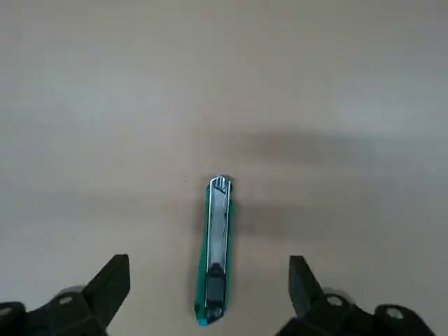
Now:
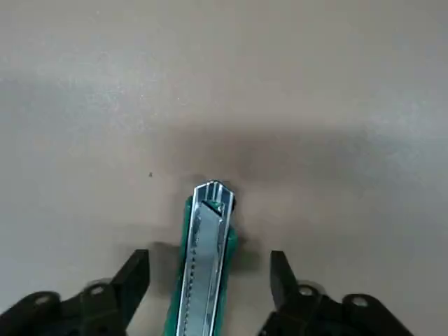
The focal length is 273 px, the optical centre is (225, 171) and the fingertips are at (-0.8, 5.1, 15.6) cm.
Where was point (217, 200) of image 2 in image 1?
[222, 186]
